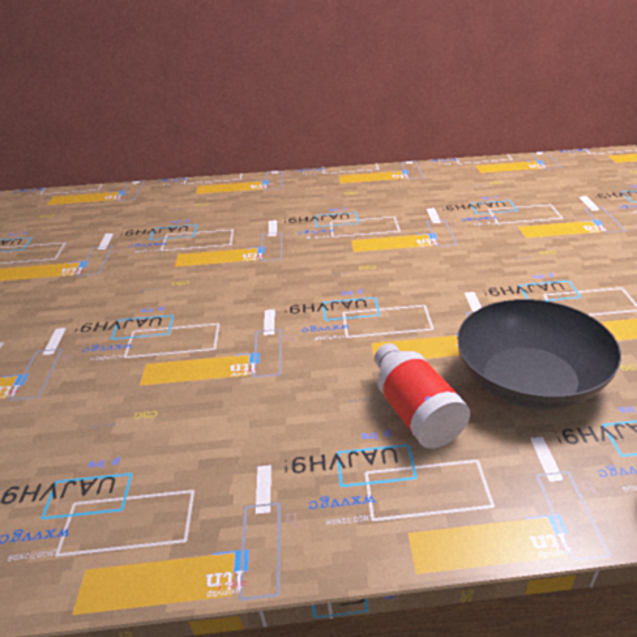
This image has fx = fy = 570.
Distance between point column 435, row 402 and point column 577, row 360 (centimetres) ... 21.8 centimeters
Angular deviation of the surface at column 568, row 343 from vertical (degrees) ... 44 degrees
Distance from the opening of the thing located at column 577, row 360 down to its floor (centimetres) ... 4.8 centimeters
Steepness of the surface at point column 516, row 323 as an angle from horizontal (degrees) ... 53 degrees
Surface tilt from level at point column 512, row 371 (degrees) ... 0 degrees
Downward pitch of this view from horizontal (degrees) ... 35 degrees
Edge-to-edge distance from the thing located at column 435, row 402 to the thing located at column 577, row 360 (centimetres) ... 3.1 centimeters
